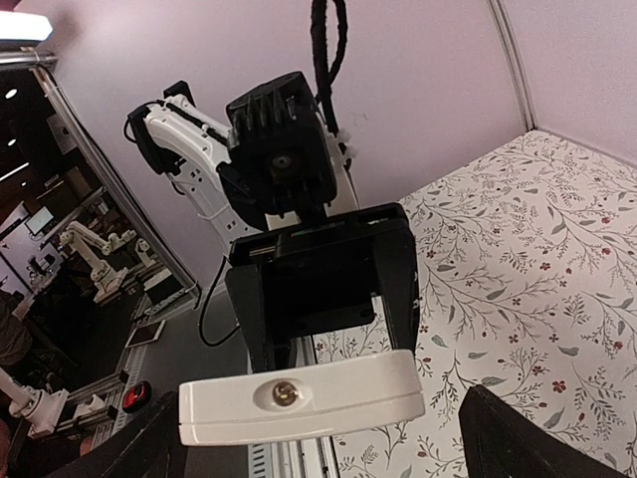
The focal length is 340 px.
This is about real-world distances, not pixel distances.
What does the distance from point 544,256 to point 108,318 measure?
372.8 centimetres

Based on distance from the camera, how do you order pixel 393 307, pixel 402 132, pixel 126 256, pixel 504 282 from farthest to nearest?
pixel 126 256, pixel 402 132, pixel 504 282, pixel 393 307

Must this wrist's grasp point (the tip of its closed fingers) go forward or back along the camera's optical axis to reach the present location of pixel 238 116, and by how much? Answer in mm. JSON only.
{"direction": "forward", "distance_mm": 27}

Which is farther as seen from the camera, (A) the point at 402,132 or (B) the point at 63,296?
(B) the point at 63,296

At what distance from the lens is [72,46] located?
21.34 inches

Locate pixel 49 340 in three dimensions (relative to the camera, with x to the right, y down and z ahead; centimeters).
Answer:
(-259.0, 98.0, 243.3)

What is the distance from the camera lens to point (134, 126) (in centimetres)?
38.5

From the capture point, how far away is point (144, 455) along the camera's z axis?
0.204ft

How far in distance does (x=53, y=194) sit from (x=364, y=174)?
421.2 cm

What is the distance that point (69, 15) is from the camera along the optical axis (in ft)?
1.658

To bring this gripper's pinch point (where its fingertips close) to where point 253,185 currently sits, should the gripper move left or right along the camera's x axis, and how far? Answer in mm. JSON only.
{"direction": "left", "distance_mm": 30}

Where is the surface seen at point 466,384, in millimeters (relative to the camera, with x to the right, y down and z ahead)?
(178, 179, 362)

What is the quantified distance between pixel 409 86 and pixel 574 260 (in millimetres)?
520

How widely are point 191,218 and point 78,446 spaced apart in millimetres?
662

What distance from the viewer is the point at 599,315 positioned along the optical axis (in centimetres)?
32.4

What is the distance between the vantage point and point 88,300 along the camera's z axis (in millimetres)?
3351

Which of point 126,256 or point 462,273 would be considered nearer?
point 462,273

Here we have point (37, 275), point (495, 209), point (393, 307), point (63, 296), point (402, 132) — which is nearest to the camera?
point (393, 307)

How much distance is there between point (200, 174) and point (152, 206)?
351 millimetres

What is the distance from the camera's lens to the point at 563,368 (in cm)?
30.5

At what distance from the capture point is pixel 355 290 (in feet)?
0.638

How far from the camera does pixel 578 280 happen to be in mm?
379

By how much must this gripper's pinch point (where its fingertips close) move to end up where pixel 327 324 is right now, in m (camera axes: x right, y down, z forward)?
(0.004, 0.000, 0.109)

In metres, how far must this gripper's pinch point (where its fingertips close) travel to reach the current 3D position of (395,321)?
0.057

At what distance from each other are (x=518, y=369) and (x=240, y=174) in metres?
0.386

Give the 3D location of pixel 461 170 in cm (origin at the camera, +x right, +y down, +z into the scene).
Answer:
(33.8, -15.9, 75.6)

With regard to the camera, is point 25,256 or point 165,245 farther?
point 25,256
